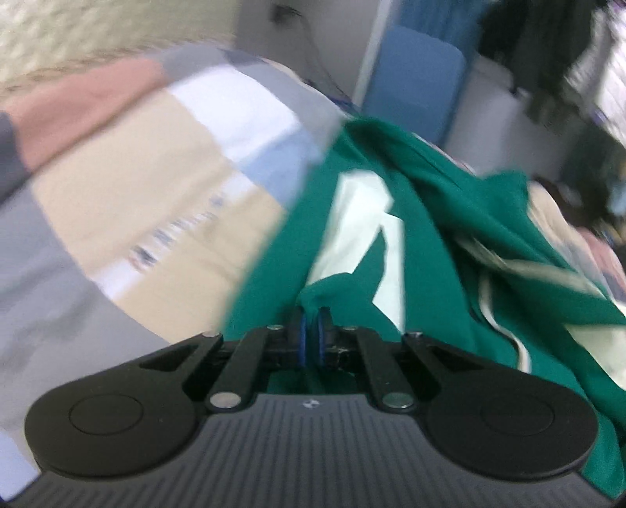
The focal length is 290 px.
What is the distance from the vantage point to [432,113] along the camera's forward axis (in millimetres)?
1151

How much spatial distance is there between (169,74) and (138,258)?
0.292 metres

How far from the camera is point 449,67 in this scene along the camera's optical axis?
1.016m

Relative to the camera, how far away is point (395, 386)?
6.6 cm

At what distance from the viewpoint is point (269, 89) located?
46.7 centimetres

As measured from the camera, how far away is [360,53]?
1099 mm

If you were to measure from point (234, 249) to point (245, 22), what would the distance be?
3.439 feet

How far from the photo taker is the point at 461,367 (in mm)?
77

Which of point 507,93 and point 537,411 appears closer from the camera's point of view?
point 537,411

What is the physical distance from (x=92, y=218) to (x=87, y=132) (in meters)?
0.118

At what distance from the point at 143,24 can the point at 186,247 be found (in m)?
0.612

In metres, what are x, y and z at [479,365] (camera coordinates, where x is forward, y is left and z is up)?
(0.072, -0.050, -0.036)

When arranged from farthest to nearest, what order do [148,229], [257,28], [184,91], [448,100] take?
[448,100] → [257,28] → [184,91] → [148,229]

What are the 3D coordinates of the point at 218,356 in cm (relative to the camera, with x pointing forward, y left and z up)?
(8.9, 3.1, -3.6)

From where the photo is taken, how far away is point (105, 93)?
26.3 cm

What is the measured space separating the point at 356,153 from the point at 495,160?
7.434ft

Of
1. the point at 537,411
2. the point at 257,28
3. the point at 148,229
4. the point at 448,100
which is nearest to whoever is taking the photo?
the point at 537,411

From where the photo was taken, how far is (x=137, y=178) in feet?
0.916

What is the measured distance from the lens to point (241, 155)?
391 millimetres

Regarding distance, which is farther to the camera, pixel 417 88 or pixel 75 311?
pixel 417 88

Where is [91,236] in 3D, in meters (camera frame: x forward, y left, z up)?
(0.224, 0.215, 0.011)

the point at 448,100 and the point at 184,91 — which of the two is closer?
the point at 184,91

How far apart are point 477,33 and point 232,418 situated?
7.590ft
